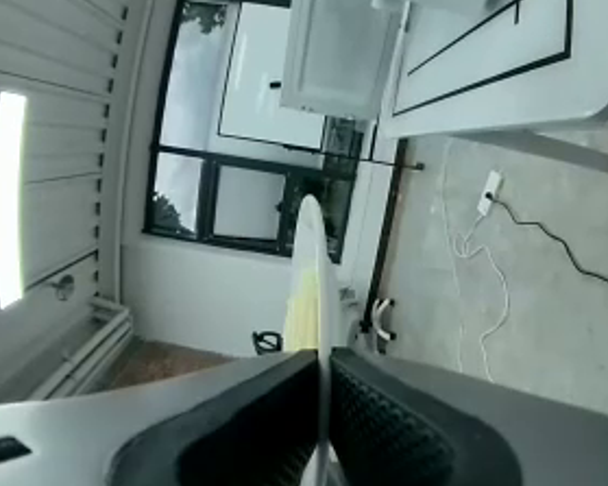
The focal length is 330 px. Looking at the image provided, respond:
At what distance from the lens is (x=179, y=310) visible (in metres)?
3.328

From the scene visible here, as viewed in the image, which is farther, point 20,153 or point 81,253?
point 81,253

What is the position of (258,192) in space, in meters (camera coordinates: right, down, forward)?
(-0.444, -0.476, 3.113)

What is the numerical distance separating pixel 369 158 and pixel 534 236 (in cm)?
194.2

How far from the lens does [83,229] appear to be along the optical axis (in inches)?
105.87

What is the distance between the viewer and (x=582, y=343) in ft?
2.966

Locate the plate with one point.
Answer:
(312, 312)

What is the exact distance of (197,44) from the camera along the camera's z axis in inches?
109.85

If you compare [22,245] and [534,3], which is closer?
[534,3]

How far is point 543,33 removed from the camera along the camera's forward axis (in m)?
0.200

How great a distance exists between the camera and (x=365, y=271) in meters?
3.117

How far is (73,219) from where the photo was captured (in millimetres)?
2494

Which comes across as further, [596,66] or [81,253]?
[81,253]

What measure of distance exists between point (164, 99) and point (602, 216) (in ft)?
11.298

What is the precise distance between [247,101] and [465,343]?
2.392 m

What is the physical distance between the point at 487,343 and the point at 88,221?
10.485 feet

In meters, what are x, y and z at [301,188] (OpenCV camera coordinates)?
(-0.023, -0.519, 3.100)

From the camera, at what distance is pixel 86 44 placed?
205.4 cm
